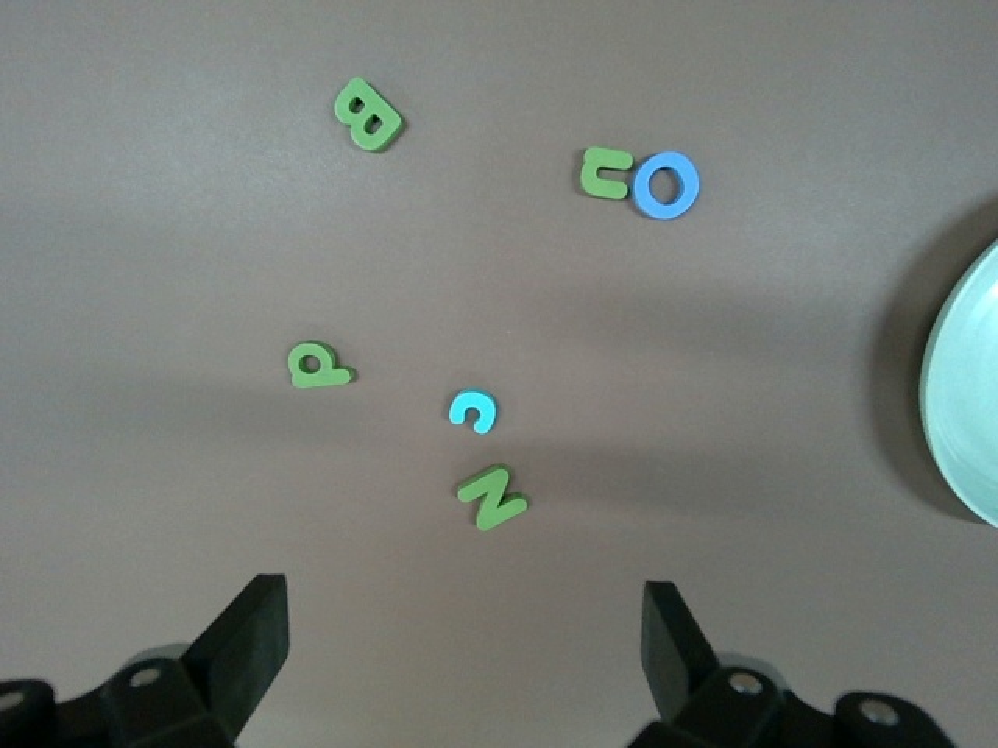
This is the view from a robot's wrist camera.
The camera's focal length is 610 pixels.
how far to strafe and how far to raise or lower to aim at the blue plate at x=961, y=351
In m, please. right 0.260 m, up 0.064 m
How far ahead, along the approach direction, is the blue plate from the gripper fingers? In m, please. 0.170 m
